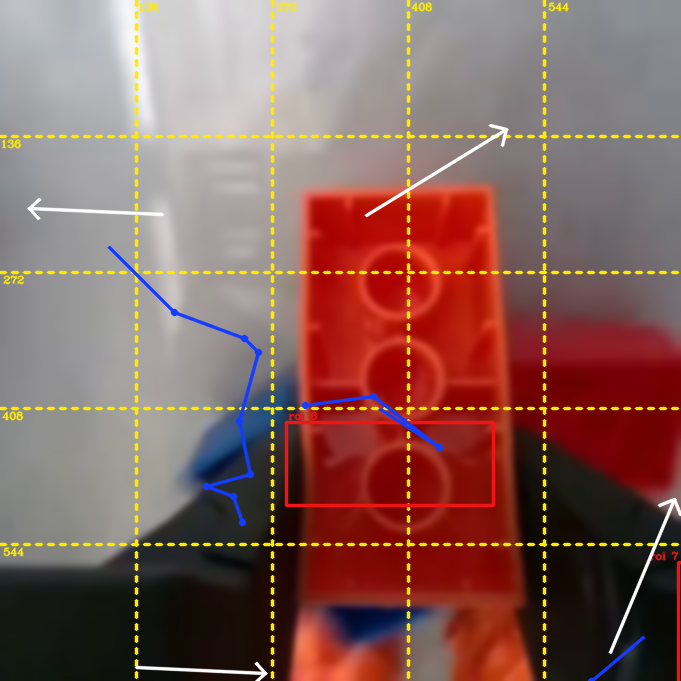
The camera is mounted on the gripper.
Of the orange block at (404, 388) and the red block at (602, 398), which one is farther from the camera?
The red block.
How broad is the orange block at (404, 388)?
29 mm.
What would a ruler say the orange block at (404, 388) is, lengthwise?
61 mm.
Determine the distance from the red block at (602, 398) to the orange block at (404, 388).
46 mm.
